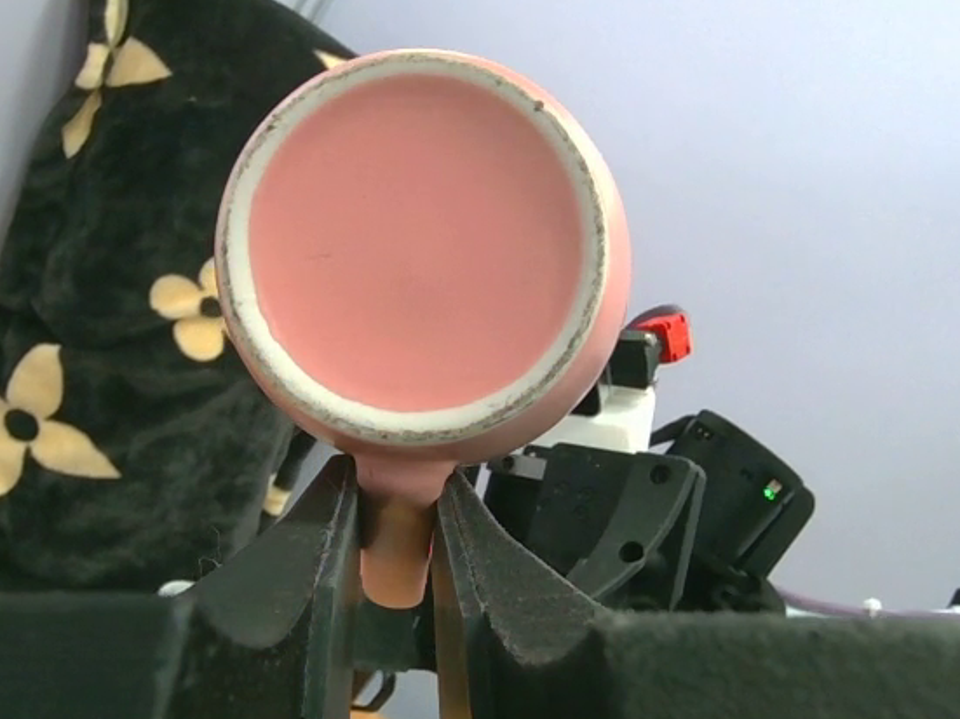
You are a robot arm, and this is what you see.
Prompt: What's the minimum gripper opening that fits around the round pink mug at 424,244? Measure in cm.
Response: Approximately 5.7 centimeters.

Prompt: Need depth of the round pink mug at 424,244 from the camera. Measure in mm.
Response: 106 millimeters.

